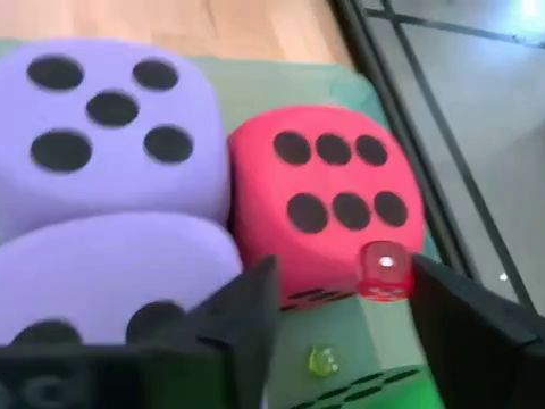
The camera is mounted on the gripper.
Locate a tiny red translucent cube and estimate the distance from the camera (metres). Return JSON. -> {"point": [382, 273], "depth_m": 0.095}
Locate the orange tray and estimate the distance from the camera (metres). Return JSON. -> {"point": null, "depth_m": null}
